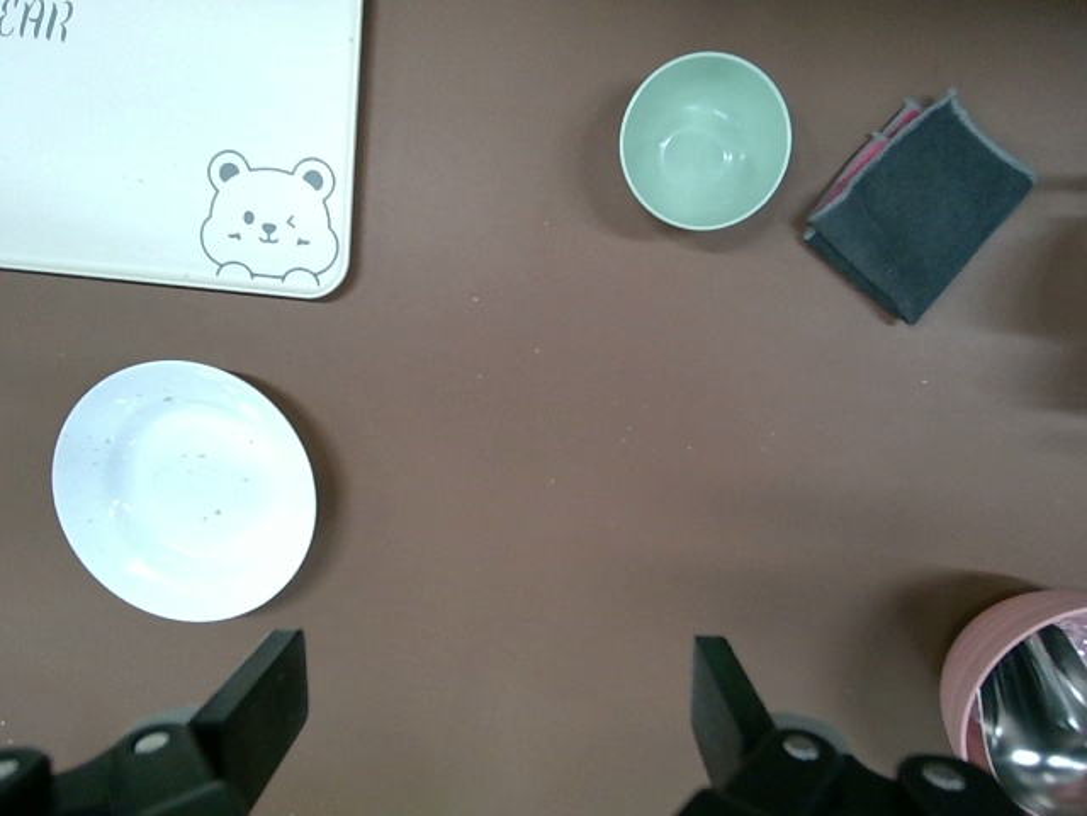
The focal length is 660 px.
Edge to edge, the white plate near <187, 493> spans 23 cm.
